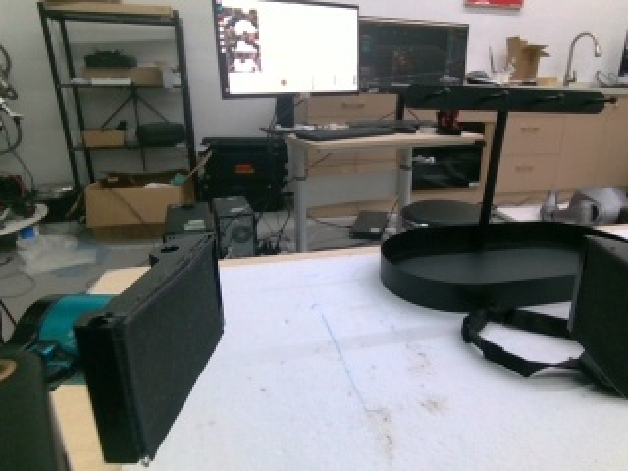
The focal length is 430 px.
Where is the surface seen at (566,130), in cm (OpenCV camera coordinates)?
(181.3, -75.6, 289.7)

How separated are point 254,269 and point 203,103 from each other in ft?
9.256

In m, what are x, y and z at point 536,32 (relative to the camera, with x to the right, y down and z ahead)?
(1.760, -1.609, 3.202)

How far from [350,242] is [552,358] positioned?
2080 millimetres

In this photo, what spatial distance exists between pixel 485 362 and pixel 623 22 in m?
4.224

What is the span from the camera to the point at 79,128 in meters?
2.947

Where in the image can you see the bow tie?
(517, 338)

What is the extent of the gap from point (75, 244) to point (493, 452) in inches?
102.22

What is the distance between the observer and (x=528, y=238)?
0.535 metres

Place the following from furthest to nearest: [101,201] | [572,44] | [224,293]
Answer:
[572,44], [101,201], [224,293]

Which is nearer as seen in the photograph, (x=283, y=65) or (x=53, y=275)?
(x=283, y=65)

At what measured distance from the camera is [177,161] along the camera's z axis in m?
3.043

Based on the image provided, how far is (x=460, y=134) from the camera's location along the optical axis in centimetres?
173.5

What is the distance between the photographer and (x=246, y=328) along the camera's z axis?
368 mm

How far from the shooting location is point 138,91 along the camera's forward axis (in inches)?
117.01

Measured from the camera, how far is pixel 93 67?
273.2 cm

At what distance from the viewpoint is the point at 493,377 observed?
29.3 cm

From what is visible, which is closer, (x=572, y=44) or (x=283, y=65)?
(x=283, y=65)
